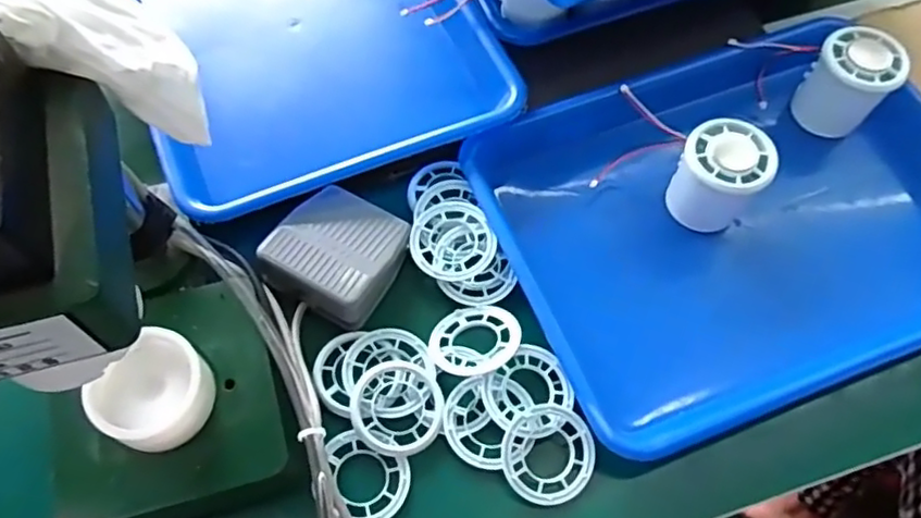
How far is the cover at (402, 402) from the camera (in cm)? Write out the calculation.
Edges: (397, 360), (396, 457)
Real span ≈ 5.9 cm
Apparent span = √((397 - 396)² + (457 - 360)²) = 97 px
Focal length ≈ 680 px
Depth = focal length · real span / apparent span = 680 · 5.9 / 97 = 41.4 cm
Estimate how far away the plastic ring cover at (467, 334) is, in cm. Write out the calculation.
Edges: (428, 341), (521, 341)
Real span ≈ 5.9 cm
Apparent span = 521 - 428 = 93 px
Depth = focal length · real span / apparent span = 680 · 5.9 / 93 = 43.1 cm
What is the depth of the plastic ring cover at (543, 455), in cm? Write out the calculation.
Edges: (548, 404), (548, 507)
Real span ≈ 6.0 cm
Apparent span = 507 - 404 = 103 px
Depth = focal length · real span / apparent span = 680 · 6.0 / 103 = 39.6 cm
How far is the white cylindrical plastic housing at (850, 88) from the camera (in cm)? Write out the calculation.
Edges: (796, 122), (892, 35)
Real span ≈ 9.2 cm
Apparent span = √((892 - 796)² + (122 - 35)²) = 130 px
Depth = focal length · real span / apparent span = 680 · 9.2 / 130 = 48.1 cm
